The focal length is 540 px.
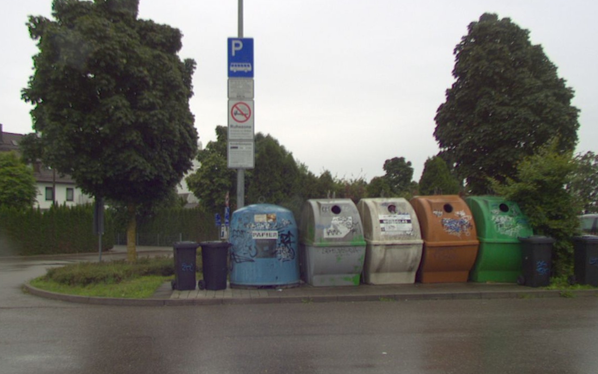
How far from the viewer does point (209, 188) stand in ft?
86.7

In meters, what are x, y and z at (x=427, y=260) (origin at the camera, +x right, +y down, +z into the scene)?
(2.45, 1.39, 10.71)

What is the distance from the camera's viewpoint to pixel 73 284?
11.2m

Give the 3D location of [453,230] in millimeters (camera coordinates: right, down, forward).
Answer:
(2901, 819, 10624)

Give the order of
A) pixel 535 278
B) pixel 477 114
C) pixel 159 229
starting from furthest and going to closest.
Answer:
1. pixel 159 229
2. pixel 477 114
3. pixel 535 278

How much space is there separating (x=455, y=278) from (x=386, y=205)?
6.47 ft

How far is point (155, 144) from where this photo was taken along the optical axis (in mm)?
13564

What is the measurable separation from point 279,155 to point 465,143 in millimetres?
5904

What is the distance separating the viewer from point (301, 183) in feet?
40.7

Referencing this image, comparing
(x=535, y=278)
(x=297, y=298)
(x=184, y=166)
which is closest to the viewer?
(x=297, y=298)

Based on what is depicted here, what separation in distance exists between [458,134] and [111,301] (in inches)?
430

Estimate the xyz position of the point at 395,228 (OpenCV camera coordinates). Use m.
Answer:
(1.81, 0.76, 10.50)

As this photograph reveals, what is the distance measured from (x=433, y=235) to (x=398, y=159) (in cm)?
3531

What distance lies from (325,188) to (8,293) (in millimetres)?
7443

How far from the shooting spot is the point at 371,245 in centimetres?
1046

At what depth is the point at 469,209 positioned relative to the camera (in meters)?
10.9

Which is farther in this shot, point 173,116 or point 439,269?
point 173,116

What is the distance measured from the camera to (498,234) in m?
10.7

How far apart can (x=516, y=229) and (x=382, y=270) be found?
8.71 ft

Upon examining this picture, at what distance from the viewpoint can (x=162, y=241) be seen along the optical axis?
40555 mm

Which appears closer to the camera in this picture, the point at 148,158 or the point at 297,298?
the point at 297,298

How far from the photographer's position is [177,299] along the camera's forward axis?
9.25m

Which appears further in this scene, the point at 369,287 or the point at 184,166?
the point at 184,166
